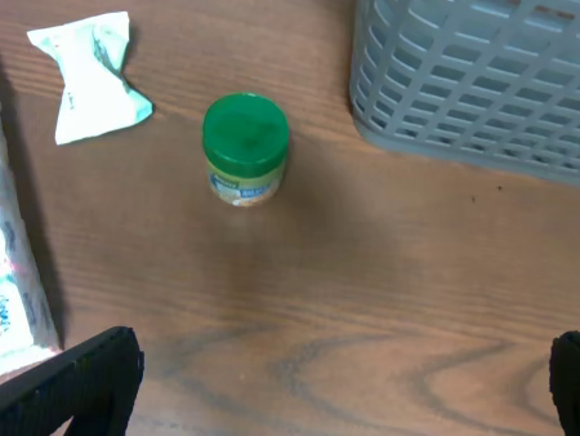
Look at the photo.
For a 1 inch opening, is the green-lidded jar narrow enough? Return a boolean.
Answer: False
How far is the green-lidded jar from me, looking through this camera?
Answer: 12.7 inches.
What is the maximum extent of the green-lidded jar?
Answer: 3.8 inches.
